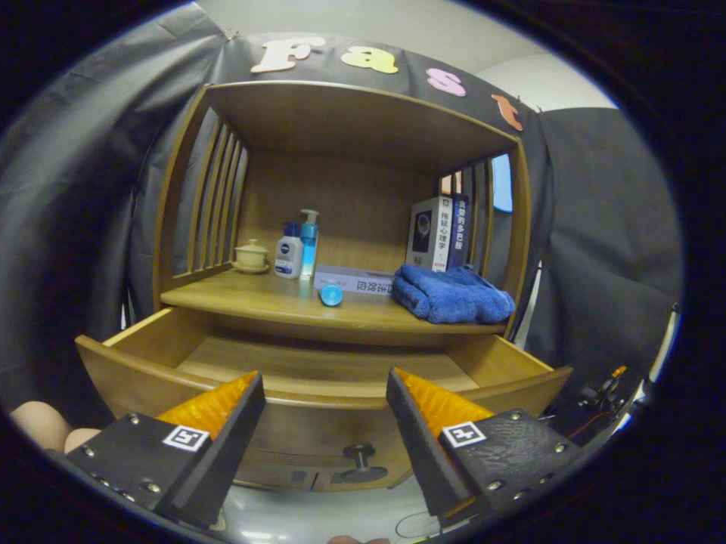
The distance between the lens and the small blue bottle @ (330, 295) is 0.357 m.
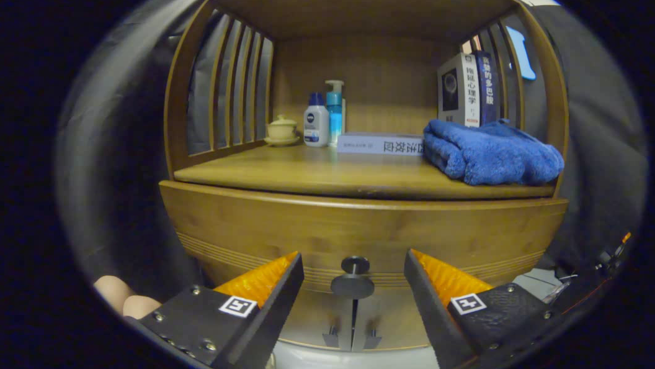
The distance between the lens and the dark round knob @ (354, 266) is 0.175 m.
